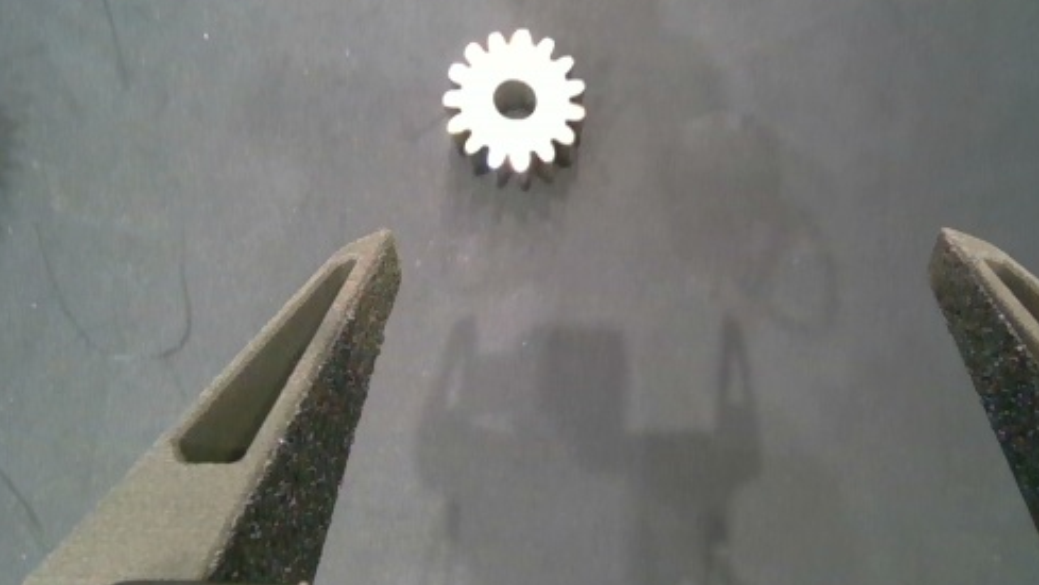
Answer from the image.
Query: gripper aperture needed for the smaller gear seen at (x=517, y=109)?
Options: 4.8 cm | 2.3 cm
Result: 4.8 cm
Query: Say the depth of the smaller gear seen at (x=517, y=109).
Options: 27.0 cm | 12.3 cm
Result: 27.0 cm
